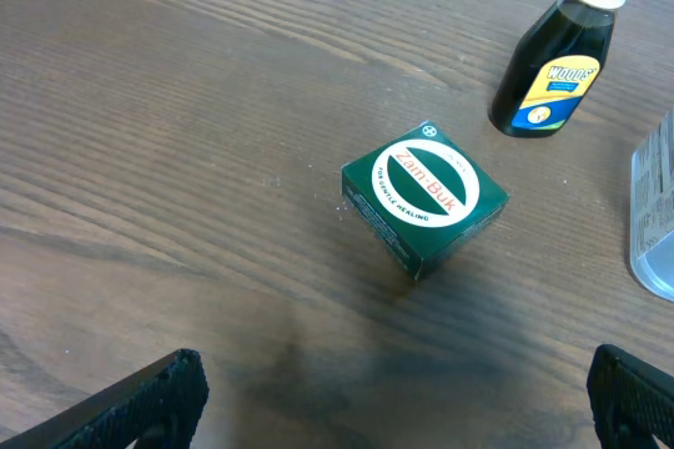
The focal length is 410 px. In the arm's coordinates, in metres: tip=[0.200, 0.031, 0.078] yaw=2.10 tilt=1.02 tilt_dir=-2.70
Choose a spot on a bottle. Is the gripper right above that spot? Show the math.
Bottle: pixel (553, 75)
Spot straight below the gripper: (355, 417)
Error right in the picture ~ 0.100 m
Error up in the picture ~ 0.172 m
Picture right, in the arm's axes = (cos(yaw), sin(yaw)) = (cos(2.10), sin(2.10)) = (-0.505, 0.863)
Picture up, in the arm's axes = (-sin(yaw), cos(yaw)) = (-0.863, -0.505)
Move = error right * picture right + error up * picture up = 0.100 * (-0.505, 0.863) + 0.172 * (-0.863, -0.505) = (-0.199, -0.001) m
Goal = tip + move = (0.200, 0.031) + (-0.199, -0.001) = (0.001, 0.030) m
Distance to move = sqrt((-0.199)**2 + (-0.001)**2) = 0.199 m
Lined up (within 0.02 m)? 0.199 >= 0.02, so no
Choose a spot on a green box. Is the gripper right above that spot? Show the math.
Green box: pixel (424, 197)
Spot straight below the gripper: (355, 417)
Error right in the picture ~ 0.028 m
Error up in the picture ~ 0.099 m
Picture right, in the arm's axes = (cos(yaw), sin(yaw)) = (cos(2.10), sin(2.10)) = (-0.505, 0.863)
Picture up, in the arm's axes = (-sin(yaw), cos(yaw)) = (-0.863, -0.505)
Move = error right * picture right + error up * picture up = 0.028 * (-0.505, 0.863) + 0.099 * (-0.863, -0.505) = (-0.100, -0.026) m
Goal = tip + move = (0.200, 0.031) + (-0.100, -0.026) = (0.100, 0.005) m
Distance to move = sqrt((-0.100)**2 + (-0.026)**2) = 0.103 m
Lined up (within 0.02 m)? 0.103 >= 0.02, so no
